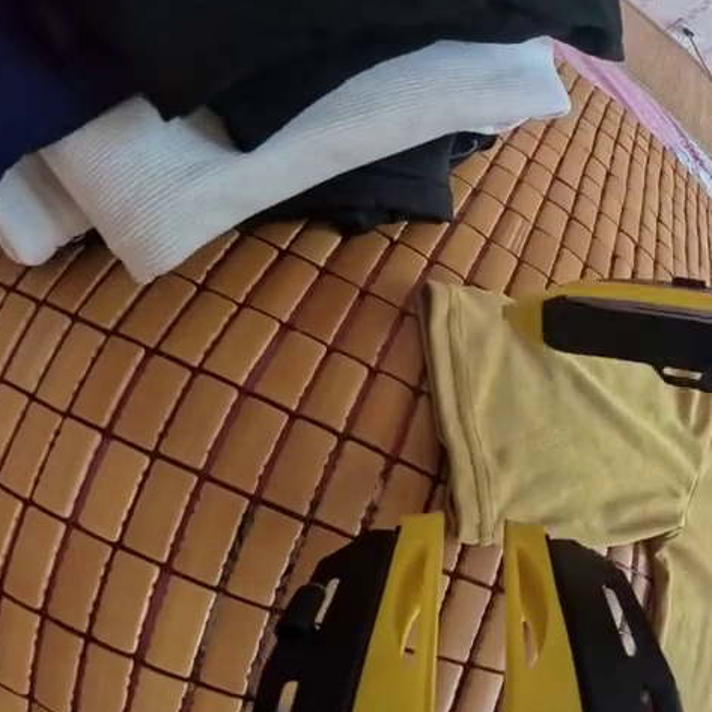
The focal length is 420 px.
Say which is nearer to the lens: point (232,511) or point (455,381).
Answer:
Point (232,511) is in front.
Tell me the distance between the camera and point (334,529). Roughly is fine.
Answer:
The depth is 209 millimetres.
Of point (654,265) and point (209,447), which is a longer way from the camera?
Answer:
Point (654,265) is further.
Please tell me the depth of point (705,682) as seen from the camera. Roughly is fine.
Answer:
221 millimetres from the camera.
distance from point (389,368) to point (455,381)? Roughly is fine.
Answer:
It's about 42 millimetres.
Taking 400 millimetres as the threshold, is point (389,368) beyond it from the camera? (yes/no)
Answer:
no
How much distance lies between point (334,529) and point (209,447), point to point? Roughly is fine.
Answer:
Somewhere around 77 millimetres.
